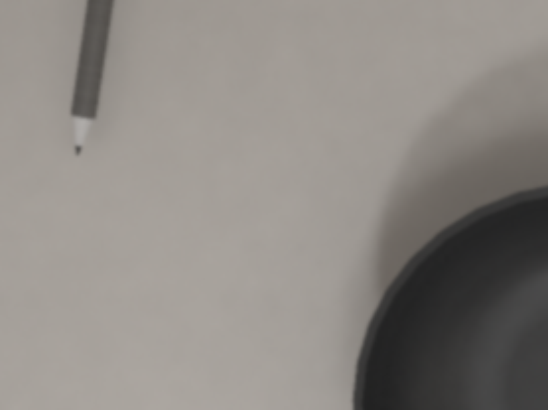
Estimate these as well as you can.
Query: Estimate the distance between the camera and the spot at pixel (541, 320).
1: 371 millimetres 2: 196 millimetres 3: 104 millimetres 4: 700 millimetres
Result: 1
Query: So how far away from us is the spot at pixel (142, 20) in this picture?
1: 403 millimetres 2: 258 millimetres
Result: 1
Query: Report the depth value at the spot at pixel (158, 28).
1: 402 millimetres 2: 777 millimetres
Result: 1
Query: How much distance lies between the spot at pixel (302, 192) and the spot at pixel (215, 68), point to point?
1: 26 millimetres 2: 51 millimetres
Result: 2
